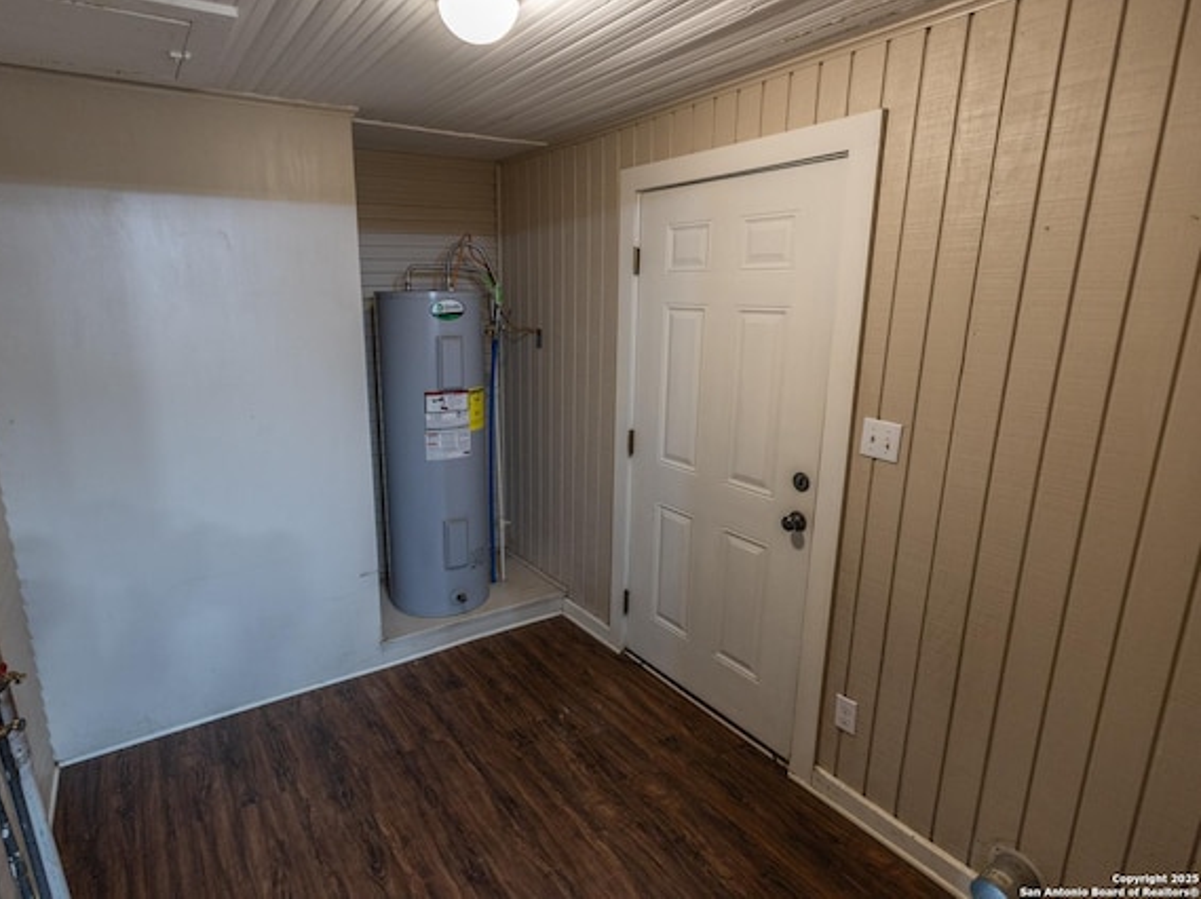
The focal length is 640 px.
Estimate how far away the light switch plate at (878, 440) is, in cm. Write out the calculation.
Edge pixels: (860, 434), (901, 442)
Actual span ≈ 11.7 cm
Span in pixels = √((901 − 860)² + (442 − 434)²) = 42 px
Distance from the camera = focal length × actual span ÷ span in pixels = 640 × 11.7 ÷ 42 = 178.3 cm
